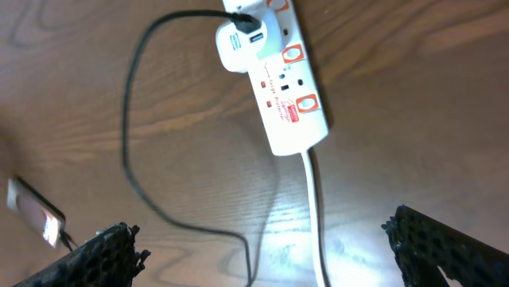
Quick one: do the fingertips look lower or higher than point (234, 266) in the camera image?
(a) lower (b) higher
b
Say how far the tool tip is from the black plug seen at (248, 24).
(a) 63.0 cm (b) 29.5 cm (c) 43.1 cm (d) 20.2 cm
d
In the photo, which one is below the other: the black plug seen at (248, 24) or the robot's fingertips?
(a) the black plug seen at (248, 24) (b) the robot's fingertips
b
